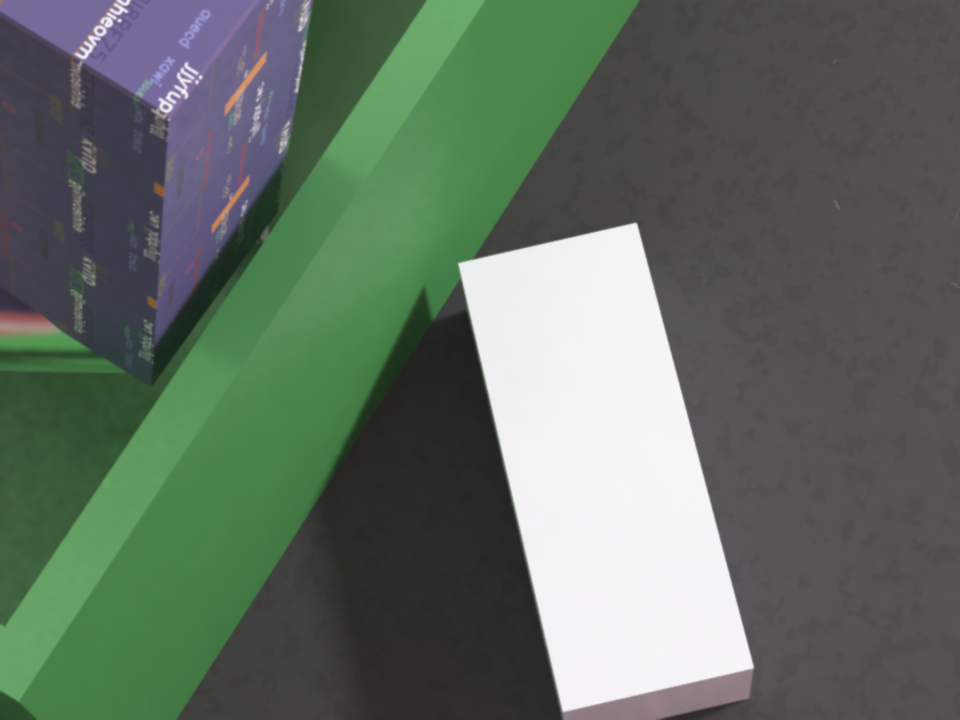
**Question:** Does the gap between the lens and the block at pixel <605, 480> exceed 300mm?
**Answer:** Yes.

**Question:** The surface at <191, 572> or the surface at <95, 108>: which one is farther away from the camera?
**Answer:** surface at <191, 572>

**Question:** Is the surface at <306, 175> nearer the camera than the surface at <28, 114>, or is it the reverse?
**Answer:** surface at <28, 114>

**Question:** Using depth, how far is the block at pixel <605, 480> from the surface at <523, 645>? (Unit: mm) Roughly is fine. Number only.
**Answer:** 55

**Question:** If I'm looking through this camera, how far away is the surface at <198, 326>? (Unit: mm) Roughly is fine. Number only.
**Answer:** 727

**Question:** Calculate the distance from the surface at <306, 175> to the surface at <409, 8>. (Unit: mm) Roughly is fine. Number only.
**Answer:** 62

